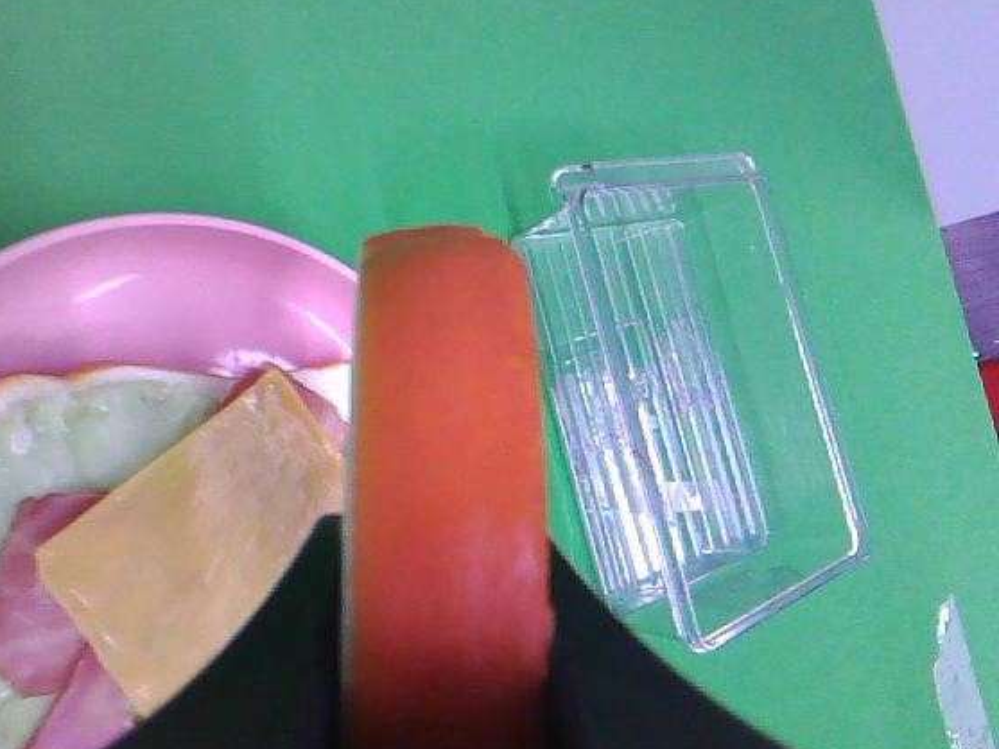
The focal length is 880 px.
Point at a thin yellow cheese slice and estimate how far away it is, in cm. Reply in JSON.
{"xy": [164, 570], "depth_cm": 24.4}
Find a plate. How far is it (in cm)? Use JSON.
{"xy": [164, 289], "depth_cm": 28.6}
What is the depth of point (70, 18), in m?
0.301
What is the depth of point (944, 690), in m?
0.535
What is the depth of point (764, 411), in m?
0.479
